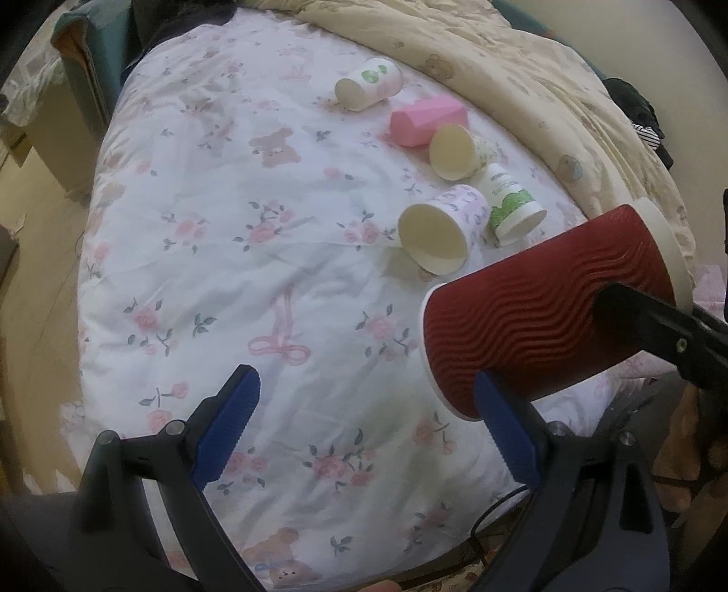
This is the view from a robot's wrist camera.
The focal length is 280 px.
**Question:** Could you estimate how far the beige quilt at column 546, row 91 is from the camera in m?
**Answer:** Approx. 0.412 m

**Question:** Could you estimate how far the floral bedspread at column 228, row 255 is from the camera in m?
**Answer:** Approx. 0.211 m

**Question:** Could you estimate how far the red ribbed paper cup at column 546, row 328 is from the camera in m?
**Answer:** Approx. 0.091 m

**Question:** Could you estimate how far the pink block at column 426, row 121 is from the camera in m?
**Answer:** Approx. 0.281 m

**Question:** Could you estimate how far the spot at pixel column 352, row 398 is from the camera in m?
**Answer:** Approx. 0.201 m

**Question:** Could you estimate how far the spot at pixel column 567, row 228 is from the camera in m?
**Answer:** Approx. 0.331 m

